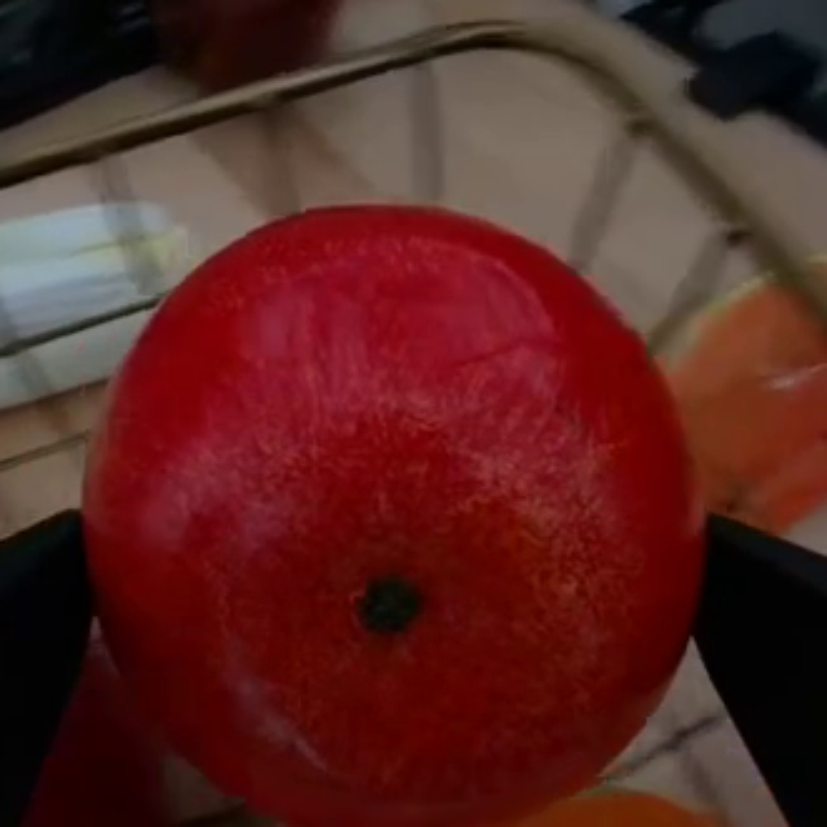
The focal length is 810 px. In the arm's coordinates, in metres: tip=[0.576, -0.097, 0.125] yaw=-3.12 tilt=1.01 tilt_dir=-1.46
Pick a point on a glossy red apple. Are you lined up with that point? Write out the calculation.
Glossy red apple: pixel (387, 520)
Going straight down, the gripper lands at: (406, 554)
Offset right in the picture ≈ 0.000 m
Offset up in the picture ≈ -0.012 m, ignoring height (the point only appears above the landing spot because of the viewpoint)
Picture right, in the arm's axes = (cos(yaw), sin(yaw)) = (cos(-3.12), sin(-3.12)) = (-1.000, -0.022)
Picture up, in the arm's axes = (-sin(yaw), cos(yaw)) = (0.022, -1.000)
Move = offset right × picture right + offset up × picture up = 0.000 × (-1.000, -0.022) + (-0.012) × (0.022, -1.000) = (0.000, 0.012) m
New position = tip + move = (0.576, -0.097) + (0.000, 0.012) = (0.576, -0.085) m
Distance to move = √(0.000² + 0.012²) = 0.012 m
Lined up (within 0.02 m)? 0.012 < 0.02, so yes
